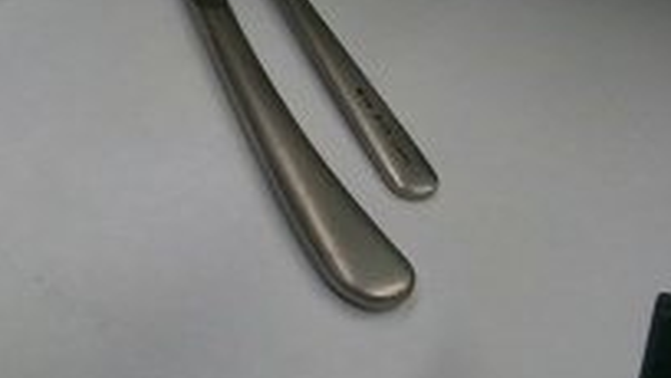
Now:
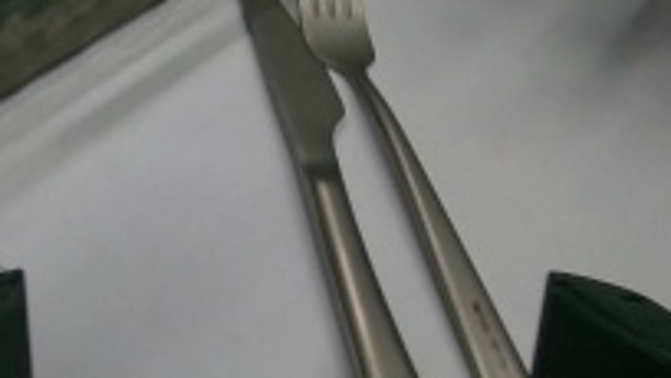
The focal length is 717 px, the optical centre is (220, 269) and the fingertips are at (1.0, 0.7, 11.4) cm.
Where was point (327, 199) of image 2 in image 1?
[217, 21]
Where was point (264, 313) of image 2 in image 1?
[169, 114]
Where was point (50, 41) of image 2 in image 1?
out of view
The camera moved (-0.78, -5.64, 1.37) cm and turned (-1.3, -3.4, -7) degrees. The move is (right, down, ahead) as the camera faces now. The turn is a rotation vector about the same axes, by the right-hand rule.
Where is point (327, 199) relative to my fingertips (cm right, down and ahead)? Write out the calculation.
In image 1: (217, 21)
Lens distortion: small
With the camera's turn undone = (217, 21) rotated by (1.3, 3.4, 7) degrees = (291, 6)
Parallax in y = 6 − 199 = -193 px
Pixels from centre = 6 − 269 = -263 px
Depth = (focal length × move down − pixels from centre × move ahead) / parallax = (717 × (-5.64) − (-263) × 1.37) / (-193) = (-4043.88 − (-360.31)) / (-193) = -3683.57 / (-193) = 19.1 cm
Right of the camera = (x − centre x) × depth / focal length = (327 − 220) × 19.1 / 717 = 2.9 cm
Down from the camera = (y − centre y) × depth / focal length = (199 − 269) × 19.1 / 717 = -1.9 cm
Offset = (right, down, depth) − fingertips = (2.9, -1.9, 19.1) − (1.0, 0.7, 11.4) = (1.9, -2.6, 7.7) cm
Would the fingertips close on that exact spot? no
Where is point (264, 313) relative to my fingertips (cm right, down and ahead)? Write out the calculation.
In image 1: (169, 114)
Lens distortion: small
With the camera's turn undone = (169, 114) rotated by (1.3, 3.4, 7) degrees = (232, 95)
Parallax in y = 95 − 313 = -218 px
Pixels from centre = 95 − 269 = -174 px
Depth = (focal length × move down − pixels from centre × move ahead) / parallax = (717 × (-5.64) − (-174) × 1.37) / (-218) = (-4043.88 − (-238.38)) / (-218) = -3805.5 / (-218) = 17.5 cm
Right of the camera = (x − centre x) × depth / focal length = (264 − 220) × 17.5 / 717 = 1.1 cm
Down from the camera = (y − centre y) × depth / focal length = (313 − 269) × 17.5 / 717 = 1.1 cm
Offset = (right, down, depth) − fingertips = (1.1, 1.1, 17.5) − (1.0, 0.7, 11.4) = (0.1, 0.4, 6.1) cm
Would the fingertips close on that exact spot? no
